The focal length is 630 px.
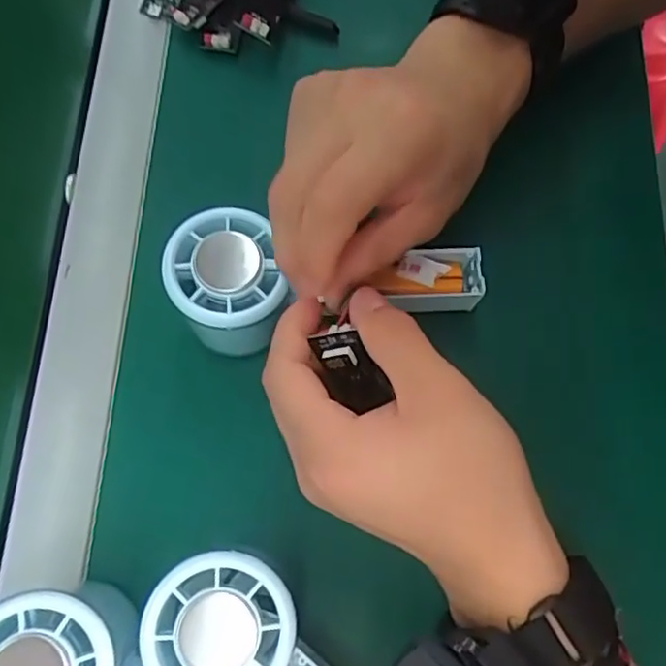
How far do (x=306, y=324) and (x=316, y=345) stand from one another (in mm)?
11

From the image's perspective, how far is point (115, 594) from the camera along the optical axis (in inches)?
11.60

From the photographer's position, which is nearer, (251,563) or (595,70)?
(251,563)

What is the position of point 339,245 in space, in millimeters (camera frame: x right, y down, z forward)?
(3, -33, 239)

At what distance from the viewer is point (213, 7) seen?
37.7cm

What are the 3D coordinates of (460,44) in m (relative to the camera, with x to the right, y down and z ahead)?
(0.059, -0.133, 0.287)

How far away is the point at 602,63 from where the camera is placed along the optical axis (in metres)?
0.372

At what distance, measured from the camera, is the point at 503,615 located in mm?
224

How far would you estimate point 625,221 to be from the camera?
468 mm

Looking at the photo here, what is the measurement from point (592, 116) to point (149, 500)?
0.351 m

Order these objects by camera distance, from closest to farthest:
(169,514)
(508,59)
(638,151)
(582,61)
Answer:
(508,59)
(169,514)
(582,61)
(638,151)

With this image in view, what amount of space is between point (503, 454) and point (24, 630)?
18.9cm

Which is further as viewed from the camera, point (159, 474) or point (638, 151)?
point (638, 151)

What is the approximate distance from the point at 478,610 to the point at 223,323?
155 mm

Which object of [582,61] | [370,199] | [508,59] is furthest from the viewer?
[582,61]

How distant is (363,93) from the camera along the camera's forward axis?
251 mm

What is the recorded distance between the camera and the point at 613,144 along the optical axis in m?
0.427

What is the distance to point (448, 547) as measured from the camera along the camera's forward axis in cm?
23.1

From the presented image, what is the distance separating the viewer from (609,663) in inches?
8.52

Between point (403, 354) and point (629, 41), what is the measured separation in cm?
27.8

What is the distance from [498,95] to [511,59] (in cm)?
1.8

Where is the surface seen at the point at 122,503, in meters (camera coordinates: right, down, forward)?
(-0.102, 0.083, 0.313)

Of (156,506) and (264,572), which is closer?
(264,572)
